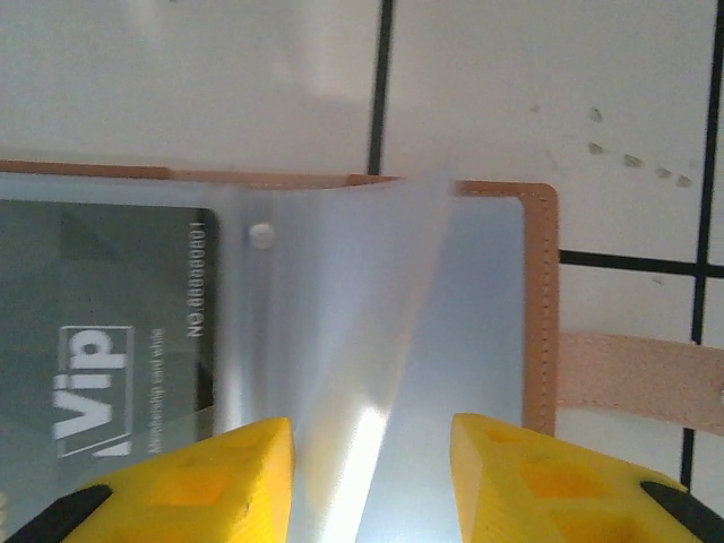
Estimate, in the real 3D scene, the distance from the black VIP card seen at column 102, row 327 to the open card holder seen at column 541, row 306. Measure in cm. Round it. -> approximately 11 centimetres
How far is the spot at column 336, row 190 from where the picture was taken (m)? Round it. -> approximately 0.12 metres
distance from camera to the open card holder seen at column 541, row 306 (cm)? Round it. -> approximately 12 centimetres
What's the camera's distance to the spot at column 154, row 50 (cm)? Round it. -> approximately 11 centimetres
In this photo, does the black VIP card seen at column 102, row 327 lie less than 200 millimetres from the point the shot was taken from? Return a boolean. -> true
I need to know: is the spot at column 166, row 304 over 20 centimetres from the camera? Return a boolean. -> false
